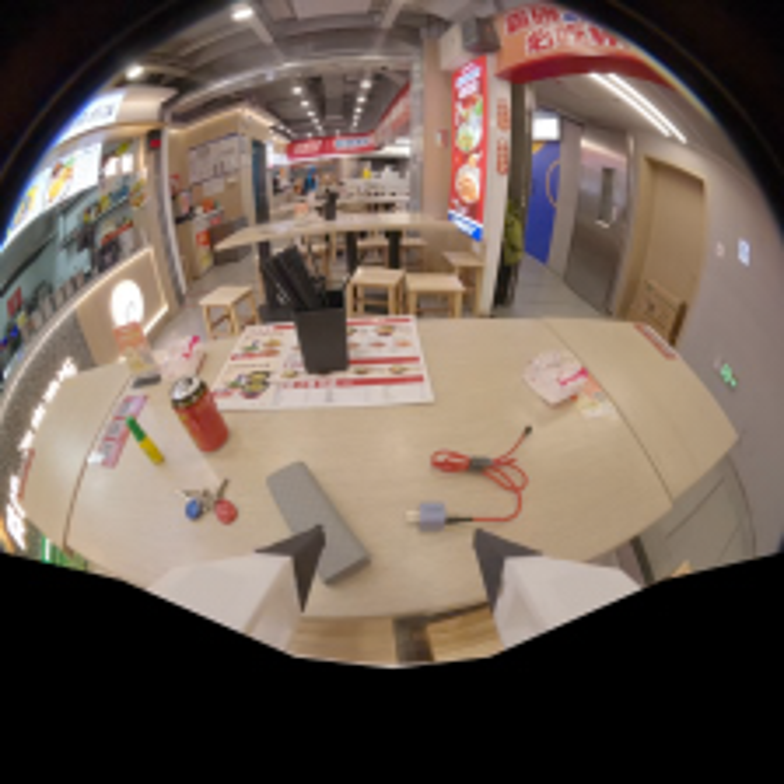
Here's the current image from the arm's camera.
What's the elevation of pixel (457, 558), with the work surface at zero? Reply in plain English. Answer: Its height is 0.0cm.
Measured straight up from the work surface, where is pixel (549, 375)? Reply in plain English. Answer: Its height is 4.1cm.
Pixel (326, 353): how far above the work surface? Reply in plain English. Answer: It's 4.6cm up.
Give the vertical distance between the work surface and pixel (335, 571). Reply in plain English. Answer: Its height is 2.6cm.
